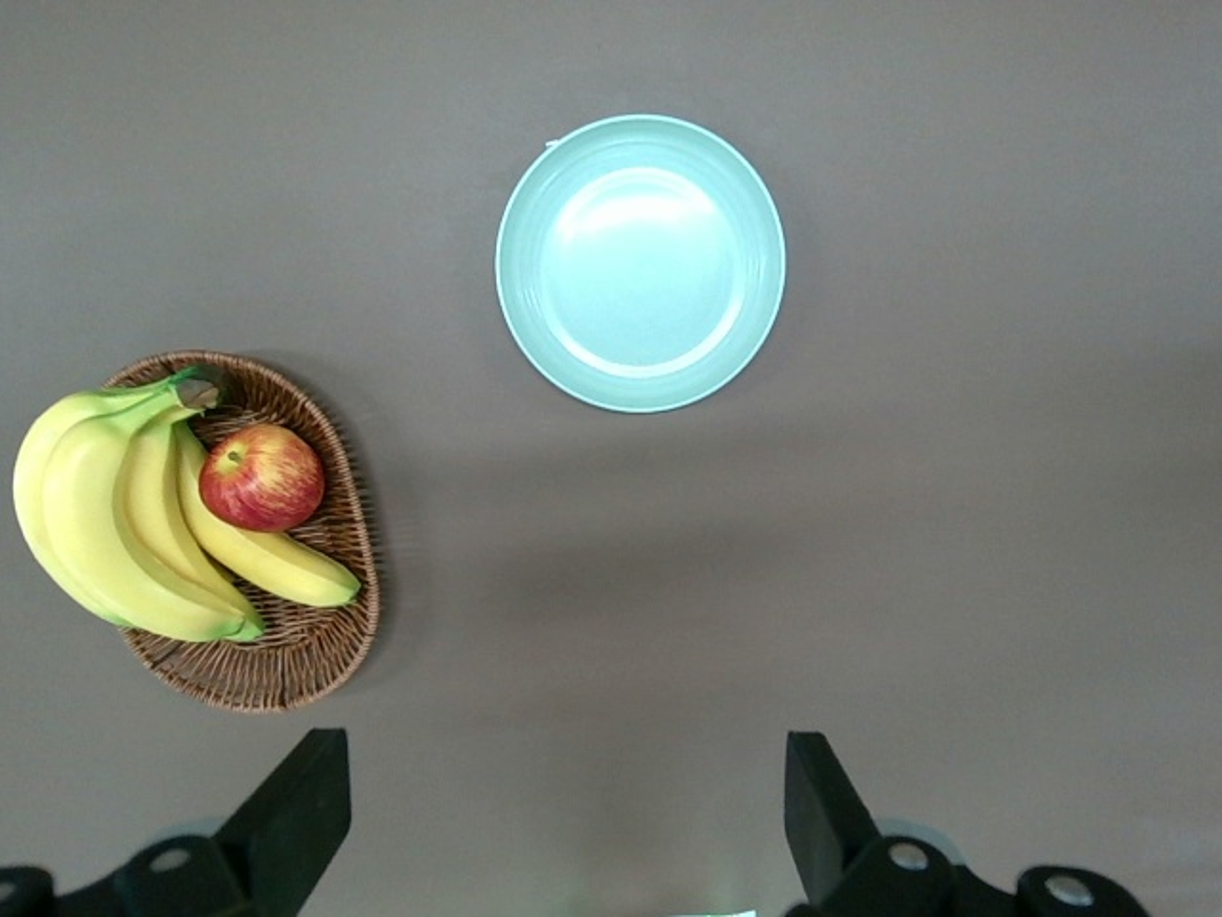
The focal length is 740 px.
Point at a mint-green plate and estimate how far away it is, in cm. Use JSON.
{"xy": [642, 239], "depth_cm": 51.8}
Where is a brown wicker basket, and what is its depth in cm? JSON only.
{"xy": [312, 648], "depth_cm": 58.1}
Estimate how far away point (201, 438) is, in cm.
53.7
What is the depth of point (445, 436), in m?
0.553
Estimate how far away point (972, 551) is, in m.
0.576
